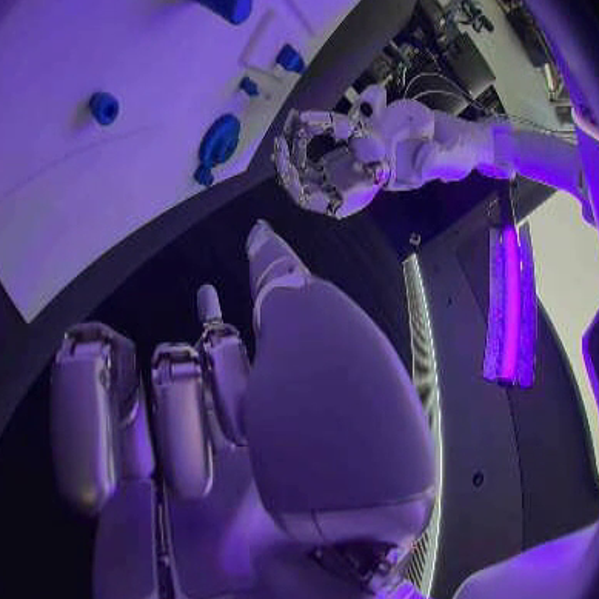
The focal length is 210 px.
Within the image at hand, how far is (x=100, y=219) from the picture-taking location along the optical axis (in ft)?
0.392

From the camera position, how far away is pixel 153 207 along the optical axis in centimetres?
18.8

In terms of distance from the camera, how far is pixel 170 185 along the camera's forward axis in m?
0.194

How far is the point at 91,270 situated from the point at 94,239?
0.058 metres

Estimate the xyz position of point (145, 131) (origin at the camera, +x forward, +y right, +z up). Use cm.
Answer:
(11.1, -11.1, 10.7)

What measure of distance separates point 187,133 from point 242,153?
0.174 meters

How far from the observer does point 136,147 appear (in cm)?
11.2

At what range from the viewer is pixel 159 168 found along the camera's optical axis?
6.22 inches

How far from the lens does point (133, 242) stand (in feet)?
0.698

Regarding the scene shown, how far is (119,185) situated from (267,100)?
0.737 feet

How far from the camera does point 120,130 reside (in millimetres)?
88

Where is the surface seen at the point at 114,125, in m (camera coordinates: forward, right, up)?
(0.080, -0.110, 0.093)

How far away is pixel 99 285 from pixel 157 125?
179 millimetres

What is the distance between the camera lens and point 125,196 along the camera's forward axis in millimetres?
135

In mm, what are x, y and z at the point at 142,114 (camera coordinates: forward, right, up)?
(97, -103, 108)

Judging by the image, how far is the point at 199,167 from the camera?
0.728 feet
